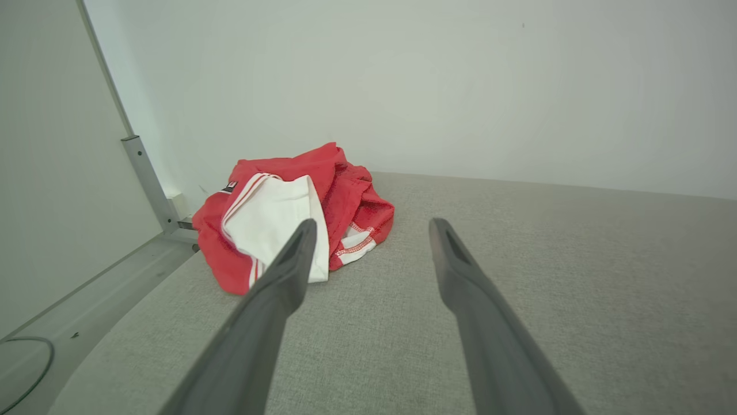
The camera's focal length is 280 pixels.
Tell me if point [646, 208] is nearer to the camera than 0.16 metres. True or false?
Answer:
False.
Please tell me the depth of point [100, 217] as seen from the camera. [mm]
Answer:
Approx. 703 millimetres.
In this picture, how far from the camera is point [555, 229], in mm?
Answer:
Approx. 322 millimetres.
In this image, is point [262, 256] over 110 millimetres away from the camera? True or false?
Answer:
True.
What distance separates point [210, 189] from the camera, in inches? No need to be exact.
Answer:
Approx. 35 inches.
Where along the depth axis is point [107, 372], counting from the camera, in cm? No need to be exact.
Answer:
Approx. 23 centimetres.
